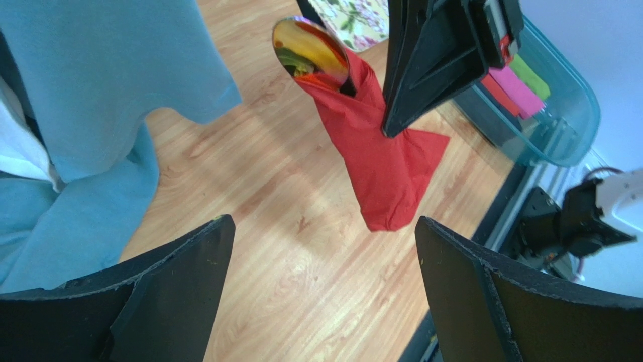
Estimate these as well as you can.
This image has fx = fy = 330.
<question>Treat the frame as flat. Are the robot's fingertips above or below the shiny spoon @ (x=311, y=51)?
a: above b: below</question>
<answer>b</answer>
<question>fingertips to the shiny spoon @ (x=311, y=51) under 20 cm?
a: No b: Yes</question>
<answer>b</answer>
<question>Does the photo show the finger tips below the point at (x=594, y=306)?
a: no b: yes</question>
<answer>a</answer>
